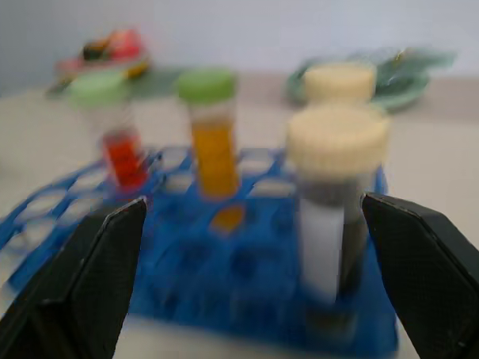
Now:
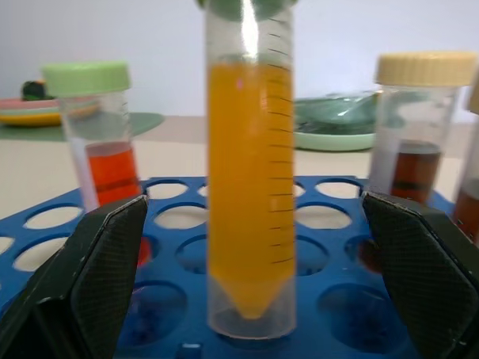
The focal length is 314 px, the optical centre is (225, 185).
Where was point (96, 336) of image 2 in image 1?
on the gripper
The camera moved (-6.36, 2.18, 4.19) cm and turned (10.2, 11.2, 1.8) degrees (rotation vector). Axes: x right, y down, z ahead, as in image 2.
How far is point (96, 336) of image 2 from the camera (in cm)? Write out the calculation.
Same point in image 1: it moves with the camera, so can't triangulate
Depth ≈ 6.3 cm
